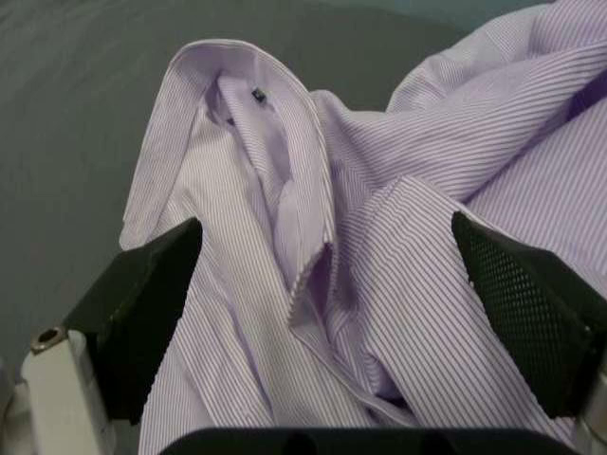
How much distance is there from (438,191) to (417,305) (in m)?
0.05

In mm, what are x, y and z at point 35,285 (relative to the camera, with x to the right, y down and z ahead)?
(-264, 43, 304)

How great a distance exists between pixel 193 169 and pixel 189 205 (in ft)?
0.10

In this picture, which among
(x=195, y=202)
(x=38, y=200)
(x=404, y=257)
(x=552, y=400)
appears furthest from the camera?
(x=38, y=200)

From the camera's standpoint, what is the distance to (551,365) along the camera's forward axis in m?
0.08

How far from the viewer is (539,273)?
0.08m

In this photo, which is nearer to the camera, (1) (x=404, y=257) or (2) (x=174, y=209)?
(1) (x=404, y=257)

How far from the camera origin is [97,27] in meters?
0.55

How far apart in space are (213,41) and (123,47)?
0.30 m

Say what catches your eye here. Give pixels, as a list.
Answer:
- shirt [398, 246]

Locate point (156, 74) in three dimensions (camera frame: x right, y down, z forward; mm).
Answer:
(-204, -164, 435)

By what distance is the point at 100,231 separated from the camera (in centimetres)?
31.4

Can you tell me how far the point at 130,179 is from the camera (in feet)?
1.11

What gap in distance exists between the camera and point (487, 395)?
0.12 metres

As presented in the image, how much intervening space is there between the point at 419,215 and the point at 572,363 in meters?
0.10

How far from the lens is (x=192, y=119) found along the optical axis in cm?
28.7

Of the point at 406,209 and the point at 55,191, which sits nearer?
the point at 406,209

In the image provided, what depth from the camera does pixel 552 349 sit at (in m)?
0.08
